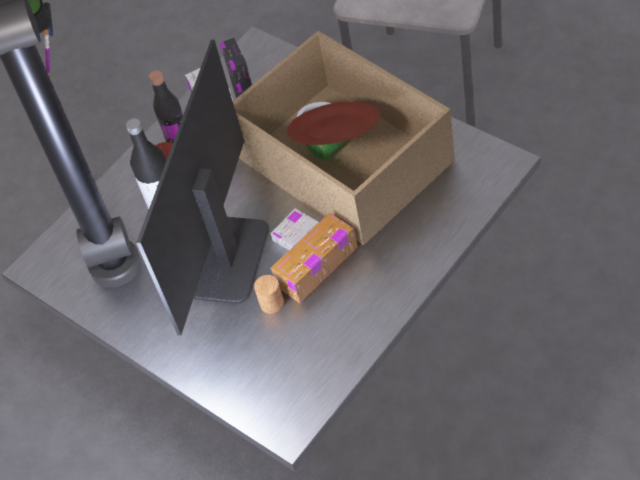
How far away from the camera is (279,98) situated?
2.83 metres

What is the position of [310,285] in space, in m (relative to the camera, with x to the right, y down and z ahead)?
(-0.020, 0.095, 2.585)

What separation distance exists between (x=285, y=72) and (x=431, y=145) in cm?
39.5

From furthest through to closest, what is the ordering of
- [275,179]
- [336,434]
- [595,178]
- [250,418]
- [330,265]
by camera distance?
[595,178] > [336,434] > [275,179] > [330,265] > [250,418]

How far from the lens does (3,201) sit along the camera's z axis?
13.342ft

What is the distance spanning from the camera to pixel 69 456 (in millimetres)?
3461

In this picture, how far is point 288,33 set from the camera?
14.250ft

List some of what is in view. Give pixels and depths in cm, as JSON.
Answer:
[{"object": "plate", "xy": [333, 123], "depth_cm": 270.6}]

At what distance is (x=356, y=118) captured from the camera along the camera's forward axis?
2705 millimetres

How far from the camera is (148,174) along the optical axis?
262.3cm

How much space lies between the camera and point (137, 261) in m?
2.68

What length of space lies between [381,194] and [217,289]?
15.90 inches

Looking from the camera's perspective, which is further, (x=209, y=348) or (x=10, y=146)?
(x=10, y=146)

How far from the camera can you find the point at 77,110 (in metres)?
4.27

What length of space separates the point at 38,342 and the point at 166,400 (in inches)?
18.62

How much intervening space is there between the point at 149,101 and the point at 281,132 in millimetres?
1469

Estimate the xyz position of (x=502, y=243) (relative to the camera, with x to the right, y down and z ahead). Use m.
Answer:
(0.545, 0.010, 3.679)

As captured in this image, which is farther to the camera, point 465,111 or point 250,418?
point 465,111
